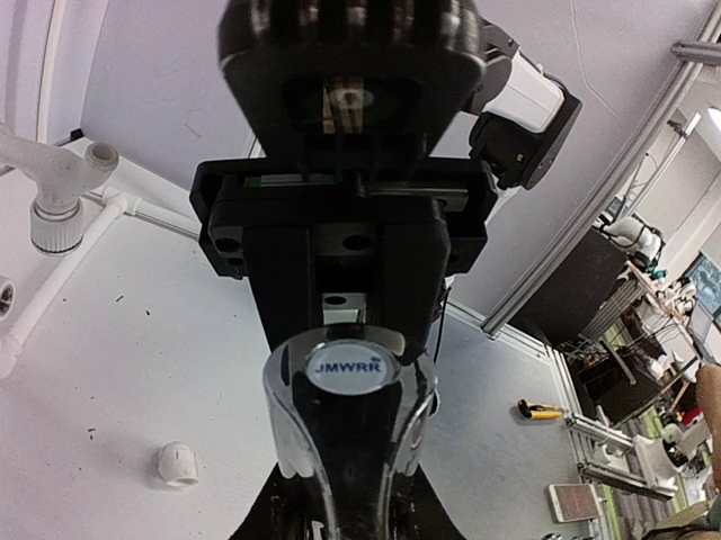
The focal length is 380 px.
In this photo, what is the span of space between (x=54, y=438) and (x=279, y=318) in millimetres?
371

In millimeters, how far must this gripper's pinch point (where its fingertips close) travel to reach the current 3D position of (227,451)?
356

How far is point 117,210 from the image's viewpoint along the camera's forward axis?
549mm

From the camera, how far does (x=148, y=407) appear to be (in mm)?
371

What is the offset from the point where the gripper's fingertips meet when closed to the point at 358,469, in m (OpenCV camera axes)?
(0.001, -0.016, -0.034)

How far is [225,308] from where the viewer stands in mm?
542

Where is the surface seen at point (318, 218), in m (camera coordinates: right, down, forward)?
(-0.009, -0.012, 0.106)

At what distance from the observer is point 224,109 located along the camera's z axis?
652 mm

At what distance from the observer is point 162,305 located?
48.8cm

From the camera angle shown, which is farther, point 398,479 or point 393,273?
point 393,273

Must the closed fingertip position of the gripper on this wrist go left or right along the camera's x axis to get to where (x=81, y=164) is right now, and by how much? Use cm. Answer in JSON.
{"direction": "left", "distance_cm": 14.5}

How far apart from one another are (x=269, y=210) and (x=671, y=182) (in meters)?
5.177

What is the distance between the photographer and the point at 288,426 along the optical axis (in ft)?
0.218

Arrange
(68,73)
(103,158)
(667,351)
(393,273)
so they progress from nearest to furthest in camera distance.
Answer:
(393,273), (103,158), (68,73), (667,351)

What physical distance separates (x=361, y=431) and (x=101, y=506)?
0.373 metres

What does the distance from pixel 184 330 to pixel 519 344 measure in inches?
28.83

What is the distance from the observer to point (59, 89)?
1.904 feet

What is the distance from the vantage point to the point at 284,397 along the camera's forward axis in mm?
69

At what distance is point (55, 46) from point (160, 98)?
0.268 meters

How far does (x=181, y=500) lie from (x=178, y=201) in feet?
1.752

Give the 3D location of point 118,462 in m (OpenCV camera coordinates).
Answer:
(-0.237, 0.204, 0.306)

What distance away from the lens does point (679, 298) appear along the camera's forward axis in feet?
6.190

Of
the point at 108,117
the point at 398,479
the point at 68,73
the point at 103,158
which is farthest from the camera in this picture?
the point at 108,117

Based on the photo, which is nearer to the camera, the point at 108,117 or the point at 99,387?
the point at 99,387

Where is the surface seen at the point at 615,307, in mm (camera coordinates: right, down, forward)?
(1992, 335, 2406)

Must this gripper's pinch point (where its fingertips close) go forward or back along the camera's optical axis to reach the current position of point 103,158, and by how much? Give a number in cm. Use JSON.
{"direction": "forward", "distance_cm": 7.6}

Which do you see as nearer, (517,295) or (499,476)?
(499,476)
